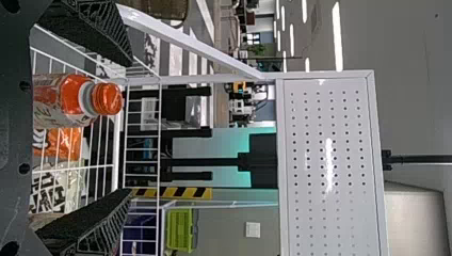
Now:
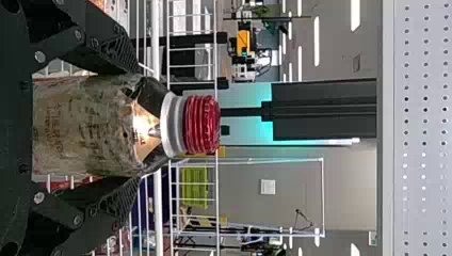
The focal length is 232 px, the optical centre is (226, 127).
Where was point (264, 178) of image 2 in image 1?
[249, 221]
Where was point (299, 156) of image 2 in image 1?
hidden
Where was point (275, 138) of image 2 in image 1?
[253, 185]
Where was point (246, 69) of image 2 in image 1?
[243, 104]
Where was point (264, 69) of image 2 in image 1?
[262, 104]
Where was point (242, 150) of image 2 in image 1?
[228, 192]
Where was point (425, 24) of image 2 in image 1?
[307, 139]
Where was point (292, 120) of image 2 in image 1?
[266, 169]
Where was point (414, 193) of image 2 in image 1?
out of view
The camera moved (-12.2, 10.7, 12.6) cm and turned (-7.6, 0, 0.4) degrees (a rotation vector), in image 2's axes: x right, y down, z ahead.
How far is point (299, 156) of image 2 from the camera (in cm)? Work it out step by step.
In image 1: hidden, so can't triangulate
Depth ≈ 195.9 cm
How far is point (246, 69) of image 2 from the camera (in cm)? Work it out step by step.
In image 1: (243, 104)
Lens distortion: small
Without the rotation = (243, 104) rotated by (7.6, 0, -0.4) degrees = (243, 72)
Shift in x = 243 − 246 = -3 px, too small to triangulate
Depth ≈ 852.6 cm
